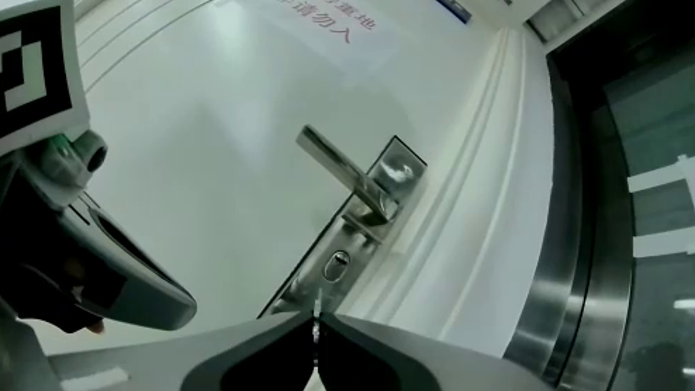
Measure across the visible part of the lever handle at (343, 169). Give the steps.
Actual span ≈ 12.7 cm
Opposite edges: (301, 130), (393, 215)
Span in the image = √((393 - 301)² + (215 - 130)²) = 125 px
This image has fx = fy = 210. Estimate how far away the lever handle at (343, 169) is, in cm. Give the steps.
Depth = focal length · actual span / span in the image = 210 · 12.7 / 125 = 21.3 cm
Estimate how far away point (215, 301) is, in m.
0.22
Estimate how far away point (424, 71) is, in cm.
35.6
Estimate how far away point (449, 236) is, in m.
0.26
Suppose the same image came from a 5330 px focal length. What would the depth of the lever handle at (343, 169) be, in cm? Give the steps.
Depth = focal length · actual span / span in the image = 5330 · 12.7 / 125 = 541.5 cm
